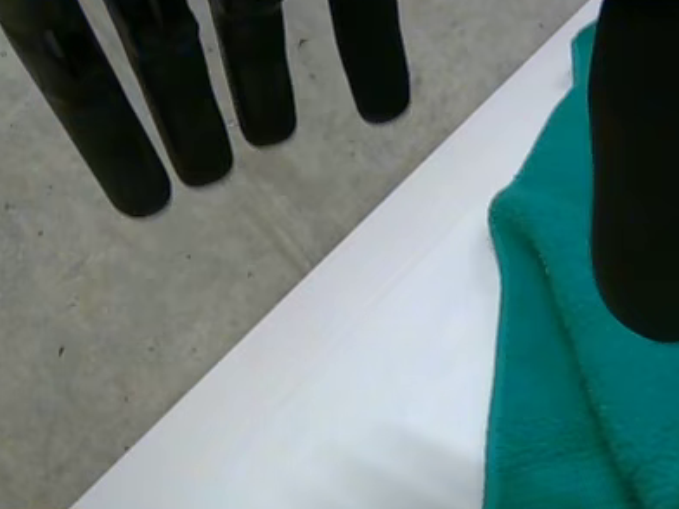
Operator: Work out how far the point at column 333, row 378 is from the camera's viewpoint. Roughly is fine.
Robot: 17 inches.
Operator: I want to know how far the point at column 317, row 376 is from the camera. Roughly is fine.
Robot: 18 inches.
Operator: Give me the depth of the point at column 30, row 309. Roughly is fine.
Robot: 21 inches.
